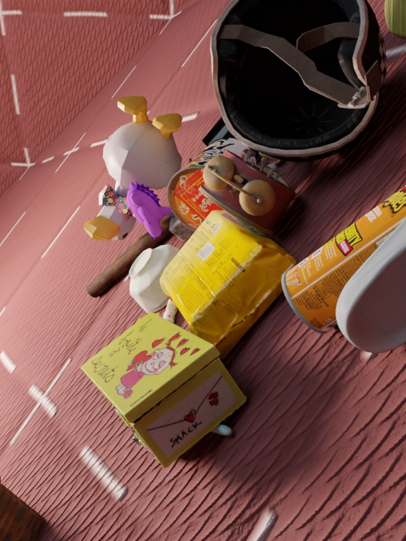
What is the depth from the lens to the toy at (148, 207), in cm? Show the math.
Edges: (127, 193), (162, 231)
Physical span parallel to the image plane ≈ 8.8 cm
Apparent span = √((162 − 127)² + (231 − 193)²) = 52 px
Focal length ≈ 690 px
Distance from the camera = focal length × physical span / apparent span = 690 × 8.8 / 52 = 116.8 cm
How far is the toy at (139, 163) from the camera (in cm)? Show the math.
Edges: (141, 96), (105, 241)
Physical span parallel to the image plane ≈ 27.6 cm
Apparent span = √((141 − 105)² + (241 − 96)²) = 149 px
Distance from the camera = focal length × physical span / apparent span = 690 × 27.6 / 149 = 127.8 cm
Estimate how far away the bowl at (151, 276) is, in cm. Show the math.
Edges: (162, 244), (146, 313)
Physical span parallel to the image plane ≈ 11.1 cm
Apparent span = √((162 − 146)² + (313 − 244)²) = 71 px
Distance from the camera = focal length × physical span / apparent span = 690 × 11.1 / 71 = 107.9 cm
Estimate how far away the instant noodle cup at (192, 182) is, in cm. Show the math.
Edges: (171, 219), (252, 151)
Physical span parallel to the image plane ≈ 16.4 cm
Apparent span = √((252 − 171)² + (219 − 151)²) = 106 px
Distance from the camera = focal length × physical span / apparent span = 690 × 16.4 / 106 = 106.8 cm
